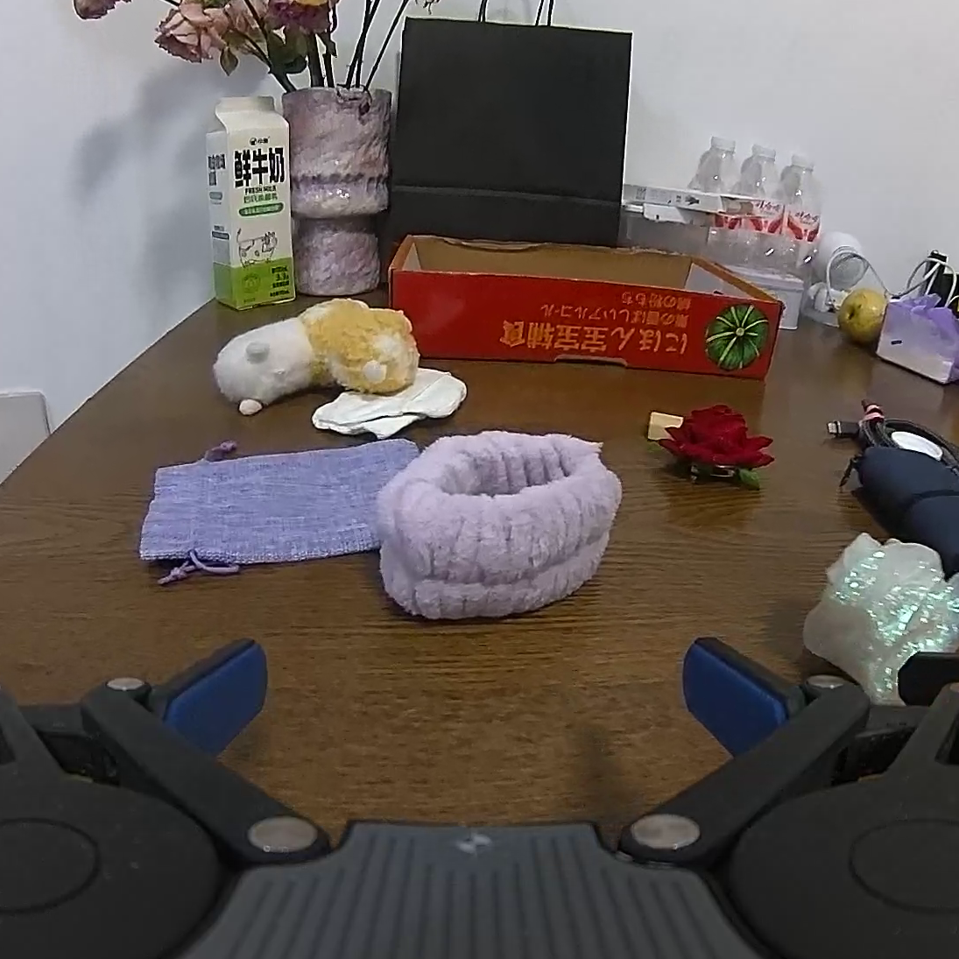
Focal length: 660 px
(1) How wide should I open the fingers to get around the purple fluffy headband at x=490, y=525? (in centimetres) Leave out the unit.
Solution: 8.7
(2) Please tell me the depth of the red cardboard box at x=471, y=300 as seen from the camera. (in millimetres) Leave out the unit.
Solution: 487
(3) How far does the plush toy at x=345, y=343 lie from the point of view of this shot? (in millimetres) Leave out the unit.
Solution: 395
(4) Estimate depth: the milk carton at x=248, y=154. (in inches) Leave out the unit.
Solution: 22.8
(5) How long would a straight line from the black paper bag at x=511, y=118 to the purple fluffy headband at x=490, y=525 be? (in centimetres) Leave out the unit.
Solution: 58.0
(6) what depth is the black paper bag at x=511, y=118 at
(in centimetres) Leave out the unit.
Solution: 62.6
